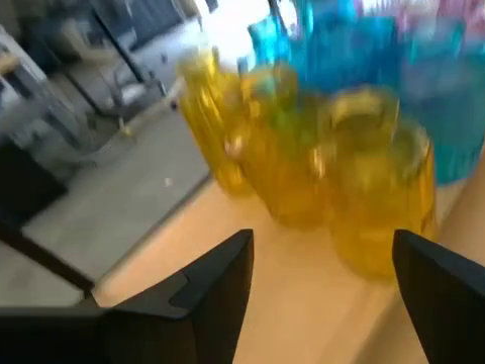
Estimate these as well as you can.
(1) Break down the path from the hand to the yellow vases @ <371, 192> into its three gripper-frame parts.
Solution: Move the gripper 2.6 centimeters to the right, 0.1 centimeters up and 4.5 centimeters forward.
